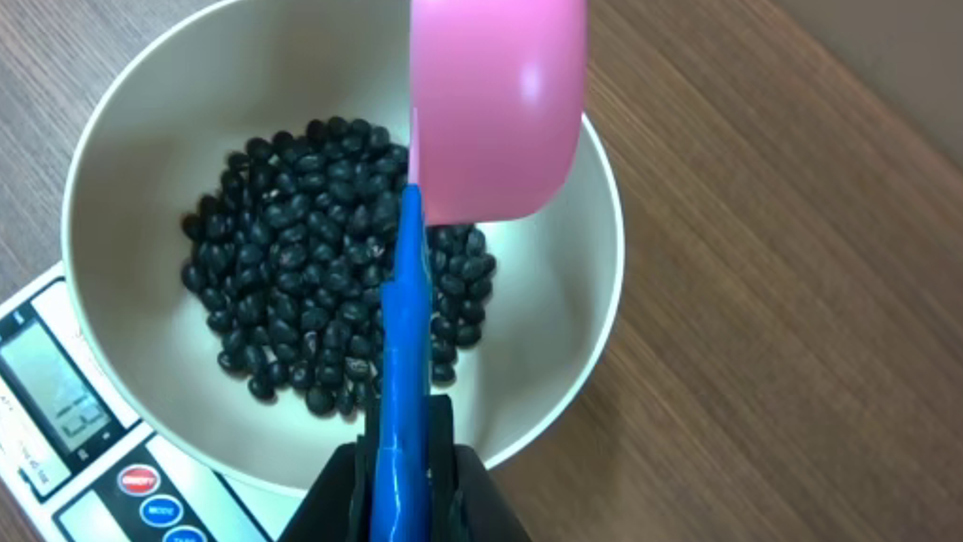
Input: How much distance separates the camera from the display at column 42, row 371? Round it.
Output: 23 cm
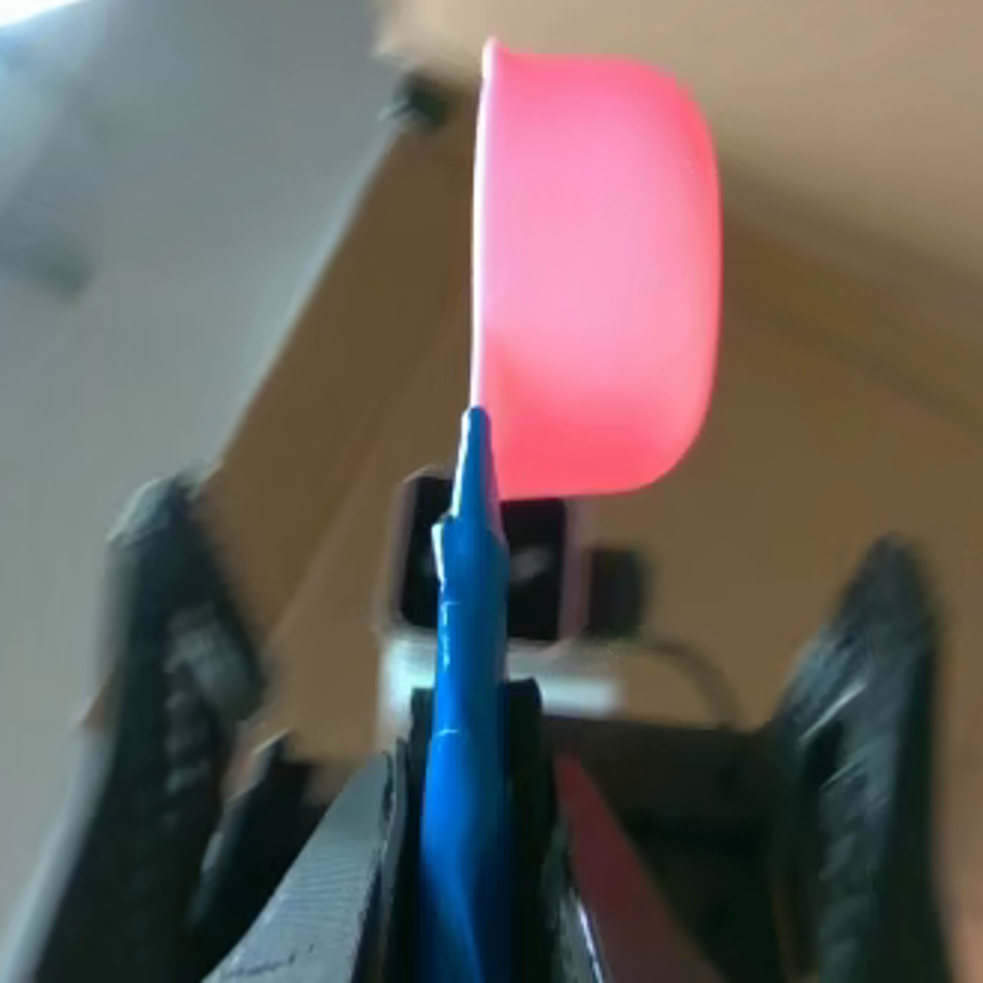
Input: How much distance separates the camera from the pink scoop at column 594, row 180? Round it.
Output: 13 cm
